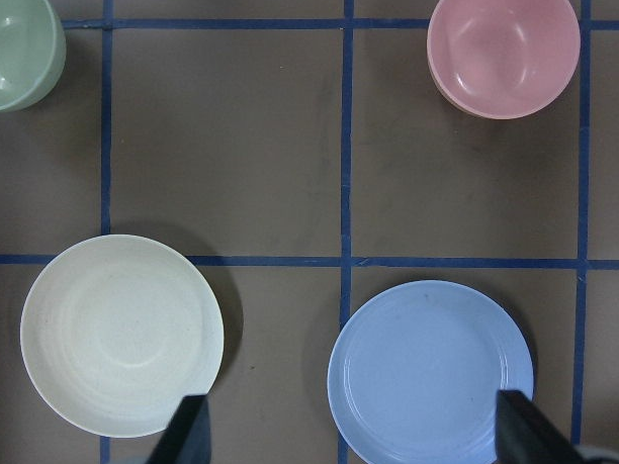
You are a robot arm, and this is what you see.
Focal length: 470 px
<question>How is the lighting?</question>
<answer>The lighting is fairly even, with soft shadows around the dishes.</answer>
<question>For this image, determine the depth of the blue plate @ [429, 376].</question>
<answer>Roughly 47.8 centimetres.</answer>
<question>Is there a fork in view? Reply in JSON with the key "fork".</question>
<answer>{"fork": "no"}</answer>
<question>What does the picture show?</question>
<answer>A top-down view of plates and bowls in pale colours on a brown surface marked with a grid of blue lines, with dark gripper fingers at the bottom edge.</answer>
